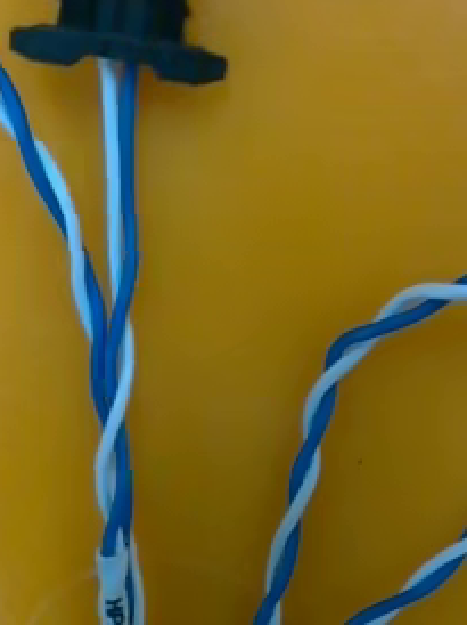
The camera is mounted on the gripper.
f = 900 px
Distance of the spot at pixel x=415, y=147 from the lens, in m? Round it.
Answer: 0.07 m.
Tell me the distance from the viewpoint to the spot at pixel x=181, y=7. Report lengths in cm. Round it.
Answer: 7 cm.
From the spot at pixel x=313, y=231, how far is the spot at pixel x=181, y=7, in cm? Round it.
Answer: 2 cm.
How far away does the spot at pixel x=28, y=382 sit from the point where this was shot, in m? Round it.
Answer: 0.08 m.
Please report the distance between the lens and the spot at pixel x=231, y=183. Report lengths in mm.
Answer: 76 mm.
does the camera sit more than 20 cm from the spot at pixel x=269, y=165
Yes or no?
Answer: No.
